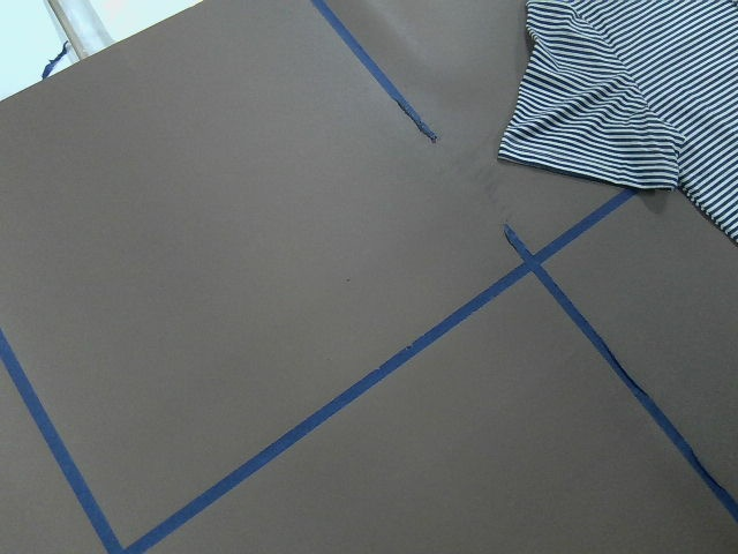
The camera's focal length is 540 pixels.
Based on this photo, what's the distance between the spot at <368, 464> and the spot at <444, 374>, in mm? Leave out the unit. 95
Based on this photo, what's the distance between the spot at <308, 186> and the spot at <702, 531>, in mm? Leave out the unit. 432
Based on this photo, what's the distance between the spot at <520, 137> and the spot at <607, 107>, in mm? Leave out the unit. 97
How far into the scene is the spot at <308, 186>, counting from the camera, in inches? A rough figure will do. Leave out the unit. 19
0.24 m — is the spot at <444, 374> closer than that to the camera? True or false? false
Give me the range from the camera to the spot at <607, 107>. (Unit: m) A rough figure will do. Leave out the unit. 0.53
